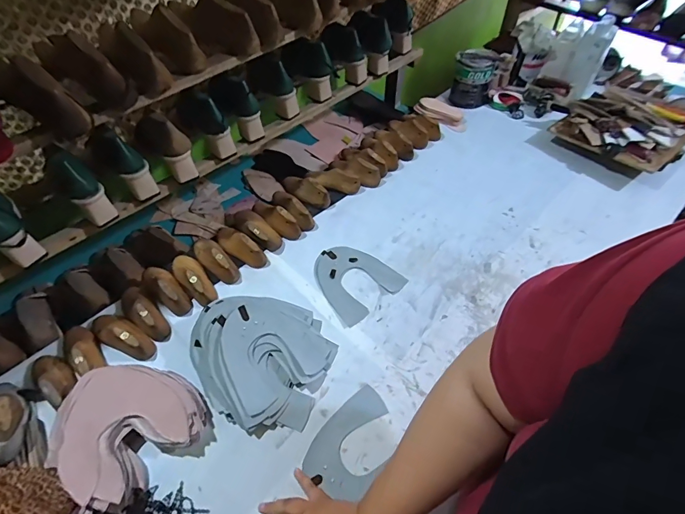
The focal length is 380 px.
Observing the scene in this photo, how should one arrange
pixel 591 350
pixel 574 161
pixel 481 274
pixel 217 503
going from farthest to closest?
1. pixel 574 161
2. pixel 481 274
3. pixel 217 503
4. pixel 591 350

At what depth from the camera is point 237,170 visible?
120.7 cm

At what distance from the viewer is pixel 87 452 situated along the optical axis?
20.79 inches

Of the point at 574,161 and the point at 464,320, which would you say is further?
the point at 574,161

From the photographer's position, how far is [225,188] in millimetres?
1153

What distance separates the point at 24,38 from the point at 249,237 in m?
0.608

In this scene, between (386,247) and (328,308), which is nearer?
(328,308)

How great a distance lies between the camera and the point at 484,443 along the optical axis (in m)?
0.406

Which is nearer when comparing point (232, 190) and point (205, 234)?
point (205, 234)

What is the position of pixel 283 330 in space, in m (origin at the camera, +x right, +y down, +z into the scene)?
(-0.103, 0.129, 0.660)

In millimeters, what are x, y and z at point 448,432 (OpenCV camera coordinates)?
(115, 191, 412)

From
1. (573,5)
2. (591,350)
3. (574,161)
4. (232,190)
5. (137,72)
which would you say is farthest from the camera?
(573,5)

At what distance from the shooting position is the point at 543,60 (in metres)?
1.172

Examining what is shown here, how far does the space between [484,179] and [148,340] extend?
857mm

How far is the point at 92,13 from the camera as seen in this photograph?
0.831 meters

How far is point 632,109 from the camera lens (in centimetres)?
99.3

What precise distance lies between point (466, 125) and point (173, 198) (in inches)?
35.33

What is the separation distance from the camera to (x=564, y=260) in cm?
80.3

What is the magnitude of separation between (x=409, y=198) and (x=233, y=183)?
1.840ft

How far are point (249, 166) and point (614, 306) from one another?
1.108 m

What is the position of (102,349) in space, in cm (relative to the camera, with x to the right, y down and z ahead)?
(-44.1, 17.1, 69.4)

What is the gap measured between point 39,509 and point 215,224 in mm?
717

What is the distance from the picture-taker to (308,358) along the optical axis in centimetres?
65.2
